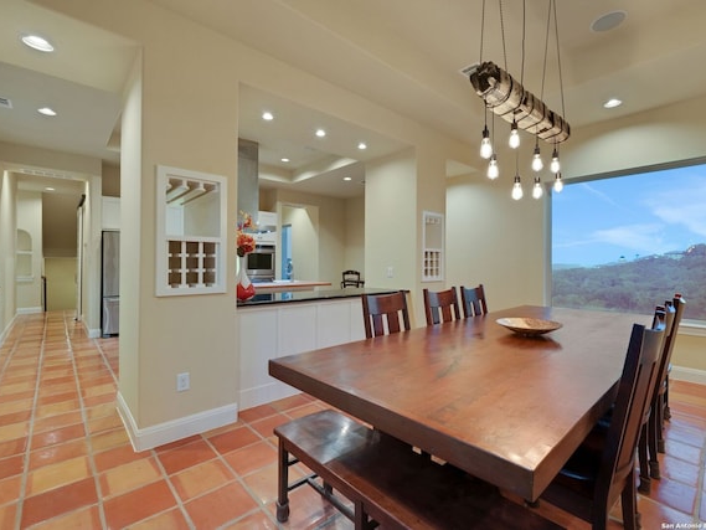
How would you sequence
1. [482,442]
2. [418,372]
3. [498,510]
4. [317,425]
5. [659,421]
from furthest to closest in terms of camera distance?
1. [659,421]
2. [317,425]
3. [418,372]
4. [498,510]
5. [482,442]

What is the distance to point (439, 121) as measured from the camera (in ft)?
12.9

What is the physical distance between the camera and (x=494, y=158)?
252 centimetres

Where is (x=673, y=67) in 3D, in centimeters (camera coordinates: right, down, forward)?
(275, -169, 277)

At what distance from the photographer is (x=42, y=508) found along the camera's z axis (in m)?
1.74

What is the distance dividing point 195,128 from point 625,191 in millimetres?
4480

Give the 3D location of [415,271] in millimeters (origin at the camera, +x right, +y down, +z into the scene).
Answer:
(753, 75, 4030)

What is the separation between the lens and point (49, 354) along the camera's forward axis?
4.50 metres

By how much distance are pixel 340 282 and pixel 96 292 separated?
469 cm

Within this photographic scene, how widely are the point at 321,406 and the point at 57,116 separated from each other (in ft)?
13.5

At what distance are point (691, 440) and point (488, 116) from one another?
343cm

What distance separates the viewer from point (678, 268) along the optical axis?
11.3ft

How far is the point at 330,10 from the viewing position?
96.1 inches

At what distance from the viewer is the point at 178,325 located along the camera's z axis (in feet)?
7.75

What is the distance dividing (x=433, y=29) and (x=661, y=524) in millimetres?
3540

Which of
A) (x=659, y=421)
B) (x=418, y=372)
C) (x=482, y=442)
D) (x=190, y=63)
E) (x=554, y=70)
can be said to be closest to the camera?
(x=482, y=442)

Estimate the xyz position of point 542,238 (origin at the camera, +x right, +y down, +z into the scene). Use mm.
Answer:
(2515, -342, 4366)

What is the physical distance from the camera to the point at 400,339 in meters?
1.94

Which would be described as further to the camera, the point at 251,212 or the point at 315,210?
the point at 315,210

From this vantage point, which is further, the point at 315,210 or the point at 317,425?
the point at 315,210

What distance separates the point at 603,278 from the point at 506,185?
1719 mm

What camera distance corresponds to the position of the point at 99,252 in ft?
18.0

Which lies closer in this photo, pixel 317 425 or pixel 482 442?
pixel 482 442
